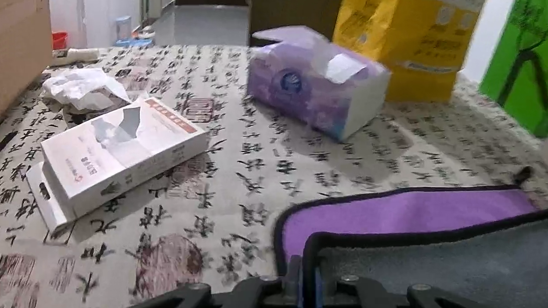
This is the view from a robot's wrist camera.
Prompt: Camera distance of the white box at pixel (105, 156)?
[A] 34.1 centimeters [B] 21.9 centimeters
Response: B

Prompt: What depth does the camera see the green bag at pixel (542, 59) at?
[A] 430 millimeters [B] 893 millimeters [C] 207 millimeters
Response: A

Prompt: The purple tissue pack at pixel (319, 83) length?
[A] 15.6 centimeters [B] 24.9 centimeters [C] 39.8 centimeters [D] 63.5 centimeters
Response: A

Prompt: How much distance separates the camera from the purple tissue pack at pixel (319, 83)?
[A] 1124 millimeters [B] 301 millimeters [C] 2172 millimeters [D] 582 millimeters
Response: B

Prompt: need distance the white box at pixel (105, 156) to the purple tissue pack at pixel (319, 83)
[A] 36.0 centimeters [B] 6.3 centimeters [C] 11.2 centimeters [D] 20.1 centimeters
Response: D

